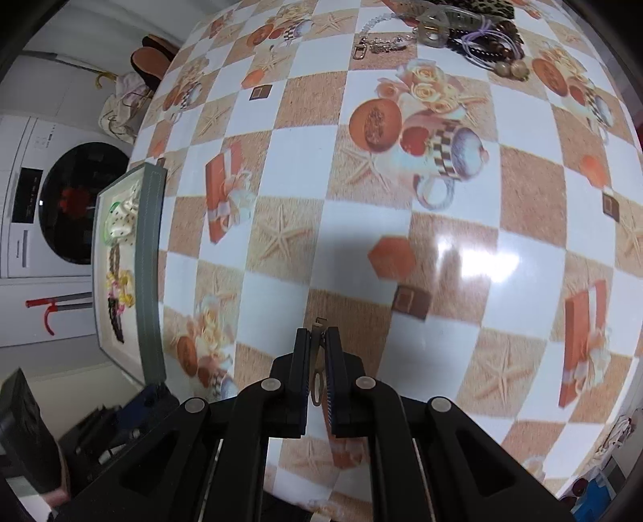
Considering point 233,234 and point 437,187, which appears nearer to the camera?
point 437,187

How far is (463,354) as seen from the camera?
0.143m

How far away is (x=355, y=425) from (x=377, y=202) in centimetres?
14.5

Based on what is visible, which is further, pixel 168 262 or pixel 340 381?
pixel 168 262

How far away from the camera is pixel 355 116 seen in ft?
0.556

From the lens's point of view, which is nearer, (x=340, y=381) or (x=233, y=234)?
(x=340, y=381)

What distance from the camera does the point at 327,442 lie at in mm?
184

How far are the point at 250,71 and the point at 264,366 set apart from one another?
0.328 m

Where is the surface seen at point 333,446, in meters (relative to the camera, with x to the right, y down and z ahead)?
(0.016, 0.155, 0.181)

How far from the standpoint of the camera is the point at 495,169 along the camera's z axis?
0.129m

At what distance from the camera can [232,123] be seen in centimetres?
22.2

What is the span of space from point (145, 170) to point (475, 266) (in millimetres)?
354

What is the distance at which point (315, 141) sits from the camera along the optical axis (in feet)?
0.604

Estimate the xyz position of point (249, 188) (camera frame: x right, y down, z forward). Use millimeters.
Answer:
(-59, -78, 210)

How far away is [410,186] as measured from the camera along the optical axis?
15.6 cm

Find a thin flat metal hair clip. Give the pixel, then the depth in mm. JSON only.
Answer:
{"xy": [317, 373], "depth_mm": 140}

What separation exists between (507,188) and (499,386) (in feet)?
0.465

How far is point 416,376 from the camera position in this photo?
156 mm
